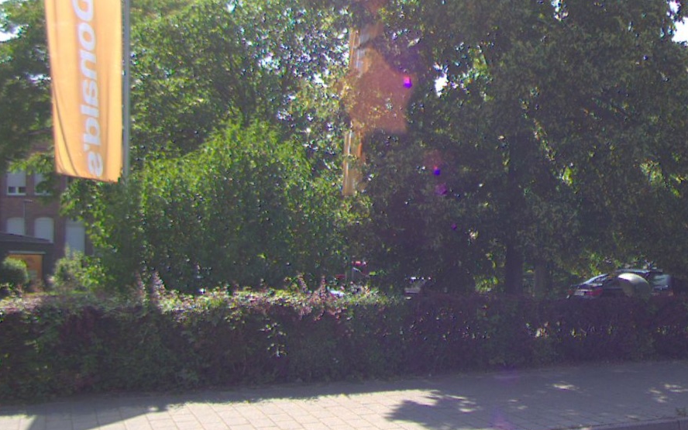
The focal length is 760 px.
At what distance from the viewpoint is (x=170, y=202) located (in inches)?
411

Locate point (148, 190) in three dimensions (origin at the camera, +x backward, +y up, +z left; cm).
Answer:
(-1031, 29, 244)

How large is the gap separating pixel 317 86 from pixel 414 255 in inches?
146

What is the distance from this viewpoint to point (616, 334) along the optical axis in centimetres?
1035

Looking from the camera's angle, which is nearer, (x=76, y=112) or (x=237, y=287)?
(x=237, y=287)

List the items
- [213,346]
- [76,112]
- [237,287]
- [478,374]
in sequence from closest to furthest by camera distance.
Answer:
1. [213,346]
2. [478,374]
3. [237,287]
4. [76,112]

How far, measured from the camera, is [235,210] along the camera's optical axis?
997cm

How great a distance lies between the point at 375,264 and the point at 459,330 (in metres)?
2.77

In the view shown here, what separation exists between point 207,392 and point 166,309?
3.19ft

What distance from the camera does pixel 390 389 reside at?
823cm

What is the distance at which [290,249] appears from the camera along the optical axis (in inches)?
412

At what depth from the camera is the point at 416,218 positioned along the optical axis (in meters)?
11.9

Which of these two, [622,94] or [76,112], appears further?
[622,94]

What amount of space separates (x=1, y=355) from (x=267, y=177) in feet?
13.0

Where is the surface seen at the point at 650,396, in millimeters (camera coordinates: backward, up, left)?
(-7677, -1859, -3257)

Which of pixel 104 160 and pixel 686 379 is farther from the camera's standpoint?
pixel 104 160

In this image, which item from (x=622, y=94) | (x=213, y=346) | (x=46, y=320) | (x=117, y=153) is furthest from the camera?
(x=622, y=94)

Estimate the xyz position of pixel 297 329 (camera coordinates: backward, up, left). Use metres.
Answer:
(-8.82, -1.26, 0.50)

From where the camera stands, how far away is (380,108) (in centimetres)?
1199

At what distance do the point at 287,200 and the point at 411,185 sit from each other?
2.05 m

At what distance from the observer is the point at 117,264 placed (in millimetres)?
10253

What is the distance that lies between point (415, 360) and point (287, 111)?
9.03 meters

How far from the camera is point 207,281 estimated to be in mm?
10130
